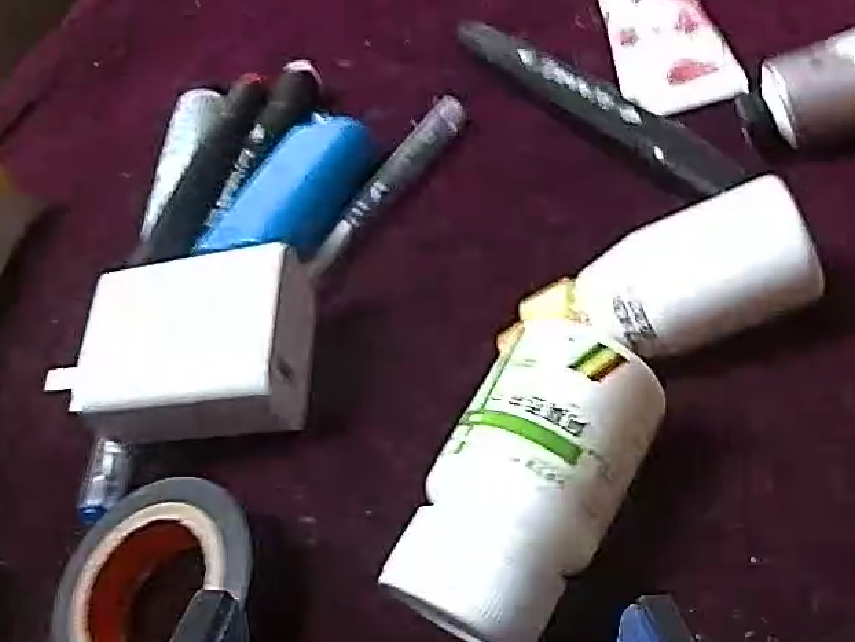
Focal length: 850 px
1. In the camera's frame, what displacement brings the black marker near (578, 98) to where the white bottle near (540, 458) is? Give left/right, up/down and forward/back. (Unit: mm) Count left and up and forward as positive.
25, -99, -92
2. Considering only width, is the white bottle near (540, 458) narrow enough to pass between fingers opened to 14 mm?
No
